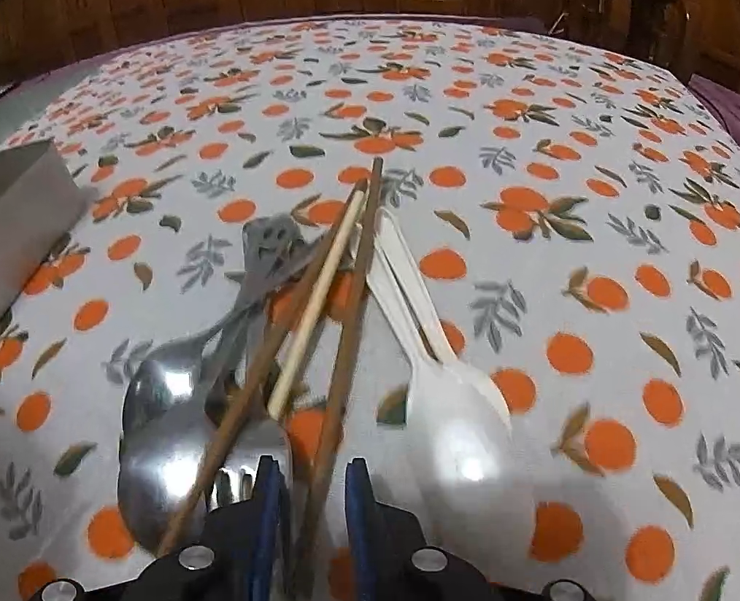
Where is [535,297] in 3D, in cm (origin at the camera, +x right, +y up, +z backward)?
(7.2, 0.3, -18.6)

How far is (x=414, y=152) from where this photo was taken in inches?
10.57

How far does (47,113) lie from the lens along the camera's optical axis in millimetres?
453

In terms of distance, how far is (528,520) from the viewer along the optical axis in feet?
0.358

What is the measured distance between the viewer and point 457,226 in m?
0.219

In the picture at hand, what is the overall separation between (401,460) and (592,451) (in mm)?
69

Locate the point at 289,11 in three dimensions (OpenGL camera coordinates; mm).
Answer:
(-193, 827, -1067)

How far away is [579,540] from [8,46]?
221.2cm

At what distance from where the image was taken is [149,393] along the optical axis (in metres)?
0.153

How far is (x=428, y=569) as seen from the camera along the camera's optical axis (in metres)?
0.072

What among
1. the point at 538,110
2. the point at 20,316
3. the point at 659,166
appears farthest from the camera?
the point at 538,110

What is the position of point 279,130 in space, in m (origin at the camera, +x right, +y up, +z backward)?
(-0.060, 0.122, -0.300)

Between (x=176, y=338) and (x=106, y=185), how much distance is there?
0.581 ft

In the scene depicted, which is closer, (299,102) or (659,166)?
(659,166)

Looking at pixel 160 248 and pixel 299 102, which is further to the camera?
pixel 299 102

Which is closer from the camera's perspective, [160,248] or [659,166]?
[160,248]

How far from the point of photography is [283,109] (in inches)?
12.91

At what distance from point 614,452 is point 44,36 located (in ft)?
6.564

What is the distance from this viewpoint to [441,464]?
12.1 cm

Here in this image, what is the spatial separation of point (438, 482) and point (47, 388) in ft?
0.563

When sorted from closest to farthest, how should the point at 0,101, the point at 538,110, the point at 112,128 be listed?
the point at 538,110 < the point at 112,128 < the point at 0,101

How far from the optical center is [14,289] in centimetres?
20.4

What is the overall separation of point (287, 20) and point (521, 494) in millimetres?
1257
